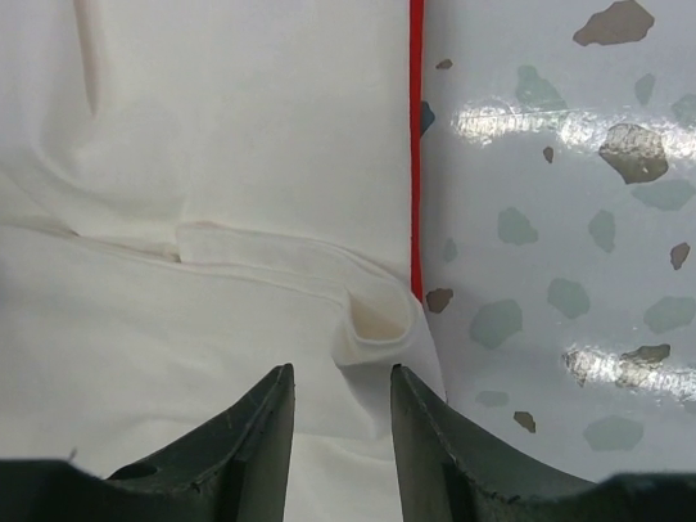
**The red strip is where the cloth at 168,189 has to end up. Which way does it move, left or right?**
Right

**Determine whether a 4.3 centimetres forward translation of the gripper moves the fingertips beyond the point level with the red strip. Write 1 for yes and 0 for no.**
0

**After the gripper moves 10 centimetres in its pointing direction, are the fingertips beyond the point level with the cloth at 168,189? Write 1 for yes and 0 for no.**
1

